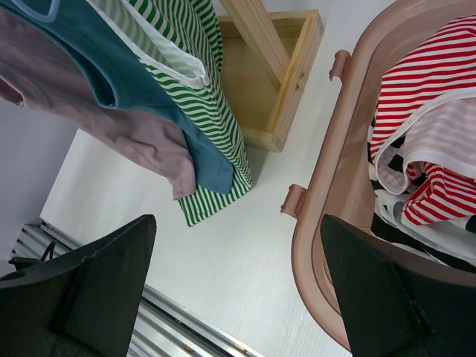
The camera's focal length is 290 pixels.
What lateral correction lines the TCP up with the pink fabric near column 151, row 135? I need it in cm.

Left: 15.6 centimetres

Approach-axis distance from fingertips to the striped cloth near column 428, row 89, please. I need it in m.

0.193 metres

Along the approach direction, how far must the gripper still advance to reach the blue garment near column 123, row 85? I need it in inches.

8.8 inches

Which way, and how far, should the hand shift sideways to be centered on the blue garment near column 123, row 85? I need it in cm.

Left: 13.5 centimetres

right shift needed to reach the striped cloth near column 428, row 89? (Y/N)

Y

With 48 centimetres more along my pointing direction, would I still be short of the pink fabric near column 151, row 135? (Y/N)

N

